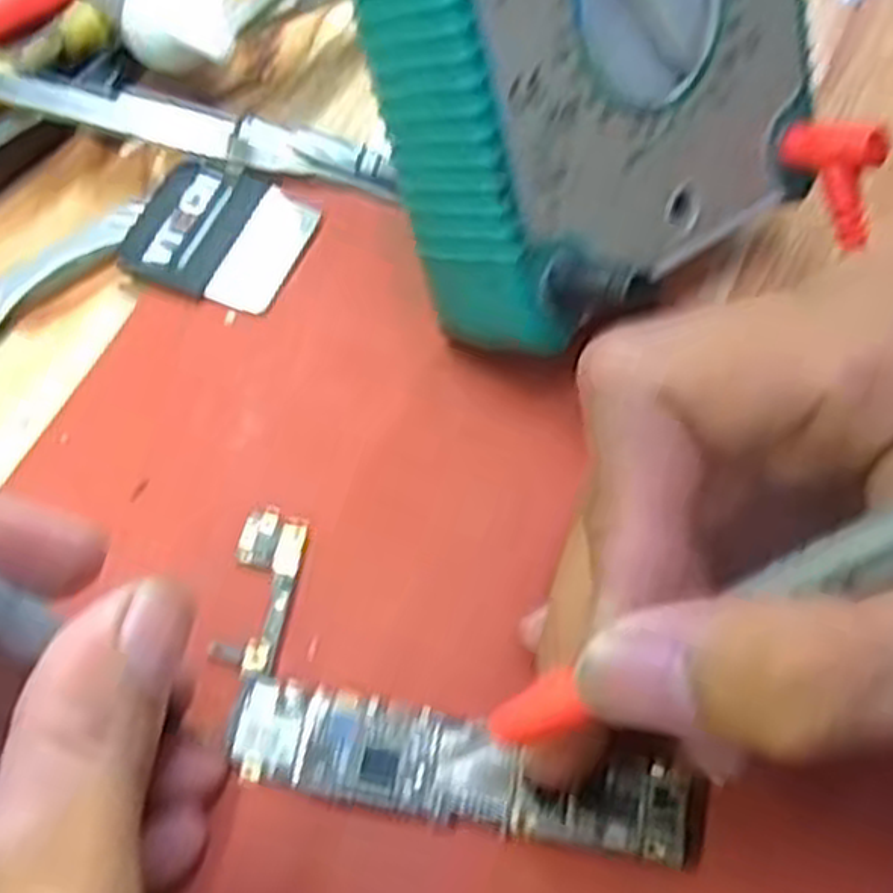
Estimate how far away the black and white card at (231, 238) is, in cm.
27.5
